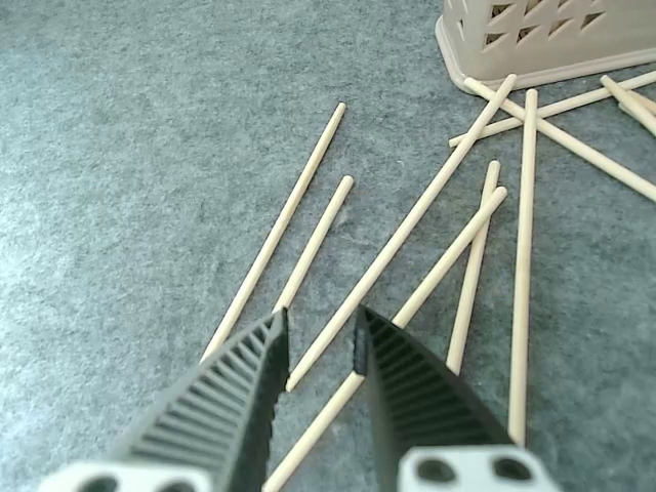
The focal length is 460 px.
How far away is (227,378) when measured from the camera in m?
0.10

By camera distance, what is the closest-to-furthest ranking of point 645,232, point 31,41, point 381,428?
point 381,428 < point 645,232 < point 31,41

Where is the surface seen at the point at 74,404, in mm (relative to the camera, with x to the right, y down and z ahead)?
(-114, 71, 210)

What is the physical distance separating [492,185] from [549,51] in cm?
7.7

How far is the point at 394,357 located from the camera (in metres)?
0.11

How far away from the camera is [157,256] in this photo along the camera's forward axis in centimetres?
23.9

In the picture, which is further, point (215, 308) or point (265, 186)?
point (265, 186)

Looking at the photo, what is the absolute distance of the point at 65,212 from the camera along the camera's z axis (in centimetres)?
26.2

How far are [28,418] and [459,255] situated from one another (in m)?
0.21

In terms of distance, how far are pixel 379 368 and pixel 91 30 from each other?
350 millimetres

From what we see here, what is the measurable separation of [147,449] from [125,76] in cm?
29.1

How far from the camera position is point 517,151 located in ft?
0.78

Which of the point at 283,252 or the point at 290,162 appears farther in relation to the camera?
the point at 290,162

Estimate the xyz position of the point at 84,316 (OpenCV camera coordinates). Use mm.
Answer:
(-119, 35, 230)

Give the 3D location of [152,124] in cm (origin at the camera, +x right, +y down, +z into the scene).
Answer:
(-10.7, -7.4, 28.4)

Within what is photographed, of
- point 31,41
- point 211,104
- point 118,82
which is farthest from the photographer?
point 31,41

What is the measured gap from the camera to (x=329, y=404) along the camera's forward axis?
0.19m

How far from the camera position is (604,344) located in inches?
7.39

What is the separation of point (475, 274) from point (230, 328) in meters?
0.11

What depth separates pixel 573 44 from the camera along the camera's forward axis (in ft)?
0.76

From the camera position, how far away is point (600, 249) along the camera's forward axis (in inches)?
8.12

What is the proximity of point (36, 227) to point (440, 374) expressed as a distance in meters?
0.25

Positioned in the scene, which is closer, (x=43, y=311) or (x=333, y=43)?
(x=43, y=311)
